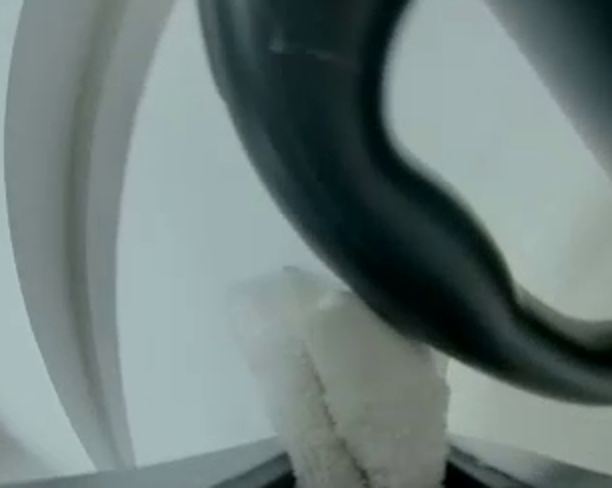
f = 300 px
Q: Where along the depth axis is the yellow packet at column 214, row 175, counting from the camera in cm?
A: can't see any yellow packet
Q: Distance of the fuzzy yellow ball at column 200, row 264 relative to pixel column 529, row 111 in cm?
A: not visible
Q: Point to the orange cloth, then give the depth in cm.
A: not in this picture
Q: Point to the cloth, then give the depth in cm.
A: column 361, row 445, 6.6 cm
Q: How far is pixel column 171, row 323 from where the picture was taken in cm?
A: 68.6 cm
